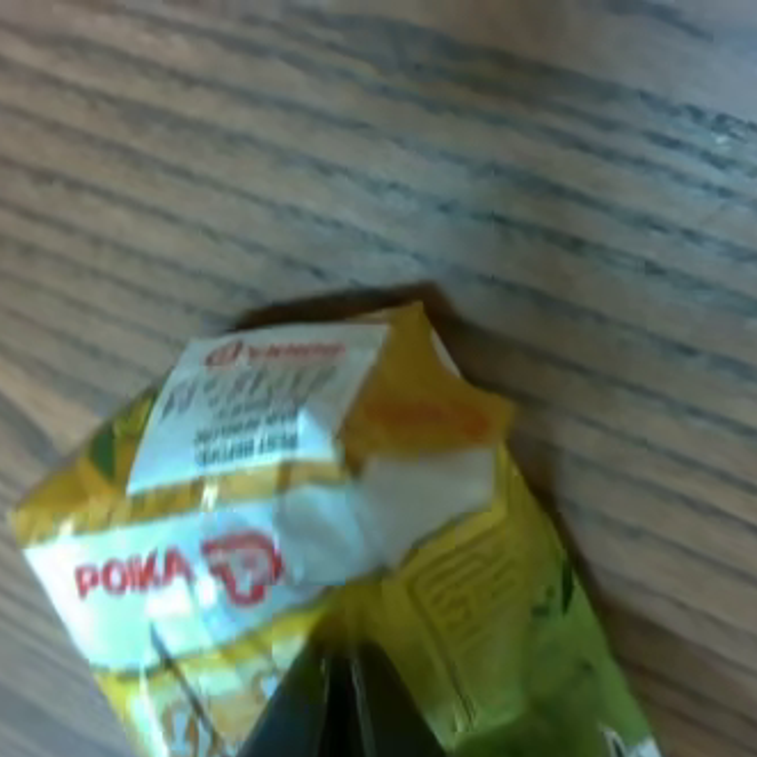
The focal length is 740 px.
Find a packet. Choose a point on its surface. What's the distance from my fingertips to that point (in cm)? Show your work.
Where the fingertips would meet: at (337, 680), depth ~ 9.5 cm
Packet: at (291, 504), depth ~ 8.3 cm
Forward = object depth - fingertip depth = 8.3 - 9.5 = -1.2 cm
Right of the fingertips ~ -0.5 cm
Down from the fingertips ~ -2.4 cm
Straight-line distance = sqrt(forward**2 + right**2 + down**2) = sqrt((-1.2)**2 + (-0.5)**2 + (-2.4)**2) = 2.7 cm
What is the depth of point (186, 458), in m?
0.090
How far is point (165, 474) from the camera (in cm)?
9.0
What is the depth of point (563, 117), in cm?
10.3
